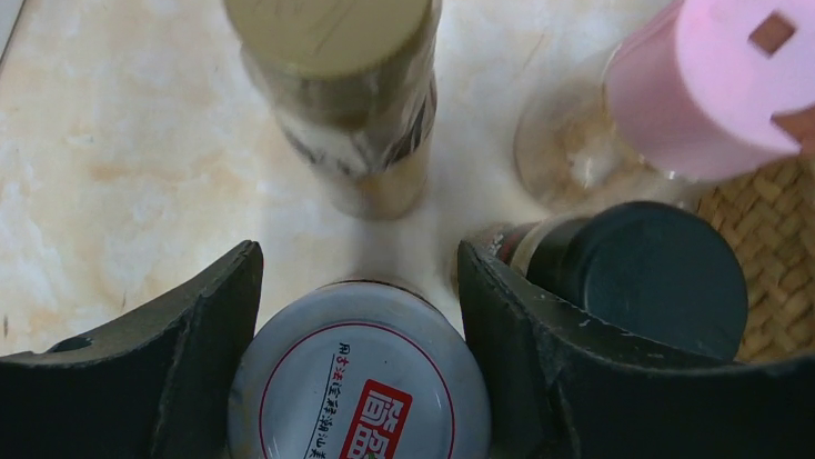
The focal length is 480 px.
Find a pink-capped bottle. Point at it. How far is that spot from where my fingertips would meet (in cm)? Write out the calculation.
Where the fingertips would meet: pixel (358, 254), depth: about 14.9 cm
Pink-capped bottle: pixel (688, 106), depth: about 10.3 cm
Ahead = object depth - fingertip depth = 10.3 - 14.9 = -4.6 cm
Right of the fingertips: about 7.1 cm
Down from the fingertips: about -3.8 cm
Total distance = sqrt(ahead^2 + right^2 + down^2) = sqrt((-4.6)^2 + 7.1^2 + (-3.8)^2) = 9.3 cm
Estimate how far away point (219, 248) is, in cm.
21.2
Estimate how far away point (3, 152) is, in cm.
22.5
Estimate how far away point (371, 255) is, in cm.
20.7
